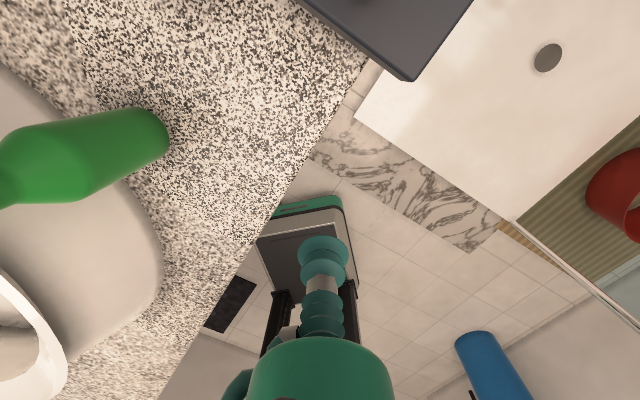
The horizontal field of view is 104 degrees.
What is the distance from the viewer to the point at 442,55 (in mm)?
1001

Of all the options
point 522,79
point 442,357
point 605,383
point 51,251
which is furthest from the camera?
point 442,357

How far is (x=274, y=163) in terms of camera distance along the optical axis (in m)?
0.337

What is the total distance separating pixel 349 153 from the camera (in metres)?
1.223

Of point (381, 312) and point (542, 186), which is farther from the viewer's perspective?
point (381, 312)

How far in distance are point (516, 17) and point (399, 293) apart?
151.3 centimetres

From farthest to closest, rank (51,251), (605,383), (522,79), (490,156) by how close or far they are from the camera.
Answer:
(605,383), (490,156), (522,79), (51,251)

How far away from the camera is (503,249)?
148.4cm

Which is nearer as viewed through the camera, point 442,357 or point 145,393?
point 145,393

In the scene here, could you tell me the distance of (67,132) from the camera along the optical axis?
8.13 inches

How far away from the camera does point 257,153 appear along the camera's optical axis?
1.086ft

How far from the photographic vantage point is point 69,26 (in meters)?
0.270

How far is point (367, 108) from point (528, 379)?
83.46 inches

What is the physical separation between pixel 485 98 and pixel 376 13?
1.107 meters

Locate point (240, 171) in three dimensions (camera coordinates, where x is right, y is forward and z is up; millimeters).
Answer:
(-109, 343, 39)

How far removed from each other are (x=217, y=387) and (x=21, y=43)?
206.2 centimetres

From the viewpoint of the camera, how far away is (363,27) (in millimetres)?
226

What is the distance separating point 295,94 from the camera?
297mm

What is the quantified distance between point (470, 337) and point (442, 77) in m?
1.780

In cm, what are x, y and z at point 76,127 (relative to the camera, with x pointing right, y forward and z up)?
(-21.1, 21.6, 6.3)

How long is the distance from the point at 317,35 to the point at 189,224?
12.39 inches

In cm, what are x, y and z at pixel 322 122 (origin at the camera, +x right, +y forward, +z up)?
(0.3, 31.1, 9.6)

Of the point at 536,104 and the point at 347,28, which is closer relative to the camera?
the point at 347,28
